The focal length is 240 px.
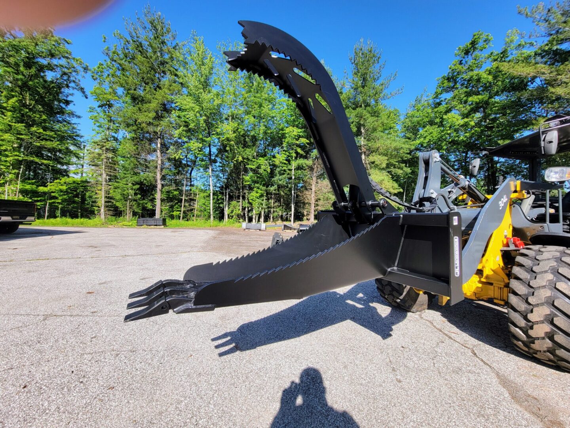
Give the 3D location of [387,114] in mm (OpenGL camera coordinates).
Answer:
(8810, 8572, -20922)

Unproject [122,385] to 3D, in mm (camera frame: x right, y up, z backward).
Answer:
(-1165, -1227, -1746)

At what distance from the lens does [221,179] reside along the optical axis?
25516mm

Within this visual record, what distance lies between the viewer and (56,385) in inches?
67.6

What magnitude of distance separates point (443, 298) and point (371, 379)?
0.92 m

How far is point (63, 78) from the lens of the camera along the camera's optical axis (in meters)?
21.1

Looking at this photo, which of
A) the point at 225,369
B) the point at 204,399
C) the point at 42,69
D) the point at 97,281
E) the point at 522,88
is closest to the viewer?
the point at 204,399

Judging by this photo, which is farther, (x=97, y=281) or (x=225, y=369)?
(x=97, y=281)

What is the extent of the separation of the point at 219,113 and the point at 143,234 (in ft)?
45.1

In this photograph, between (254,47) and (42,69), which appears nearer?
(254,47)

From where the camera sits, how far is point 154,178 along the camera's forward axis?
2345 centimetres

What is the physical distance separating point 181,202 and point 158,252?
71.7ft

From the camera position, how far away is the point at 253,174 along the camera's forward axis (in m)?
23.2

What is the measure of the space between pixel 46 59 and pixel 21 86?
3085mm

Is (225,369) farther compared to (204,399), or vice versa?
(225,369)

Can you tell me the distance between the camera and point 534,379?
182 centimetres

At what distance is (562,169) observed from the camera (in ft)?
7.72

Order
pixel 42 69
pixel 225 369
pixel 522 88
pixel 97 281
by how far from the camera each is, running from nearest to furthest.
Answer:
1. pixel 225 369
2. pixel 97 281
3. pixel 522 88
4. pixel 42 69

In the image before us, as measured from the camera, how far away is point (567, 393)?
167 centimetres

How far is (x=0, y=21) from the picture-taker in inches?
96.0

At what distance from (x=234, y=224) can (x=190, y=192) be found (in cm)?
880

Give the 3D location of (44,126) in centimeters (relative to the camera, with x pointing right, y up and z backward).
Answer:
(-1941, 703, -1958)

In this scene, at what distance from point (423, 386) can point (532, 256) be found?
4.69 feet
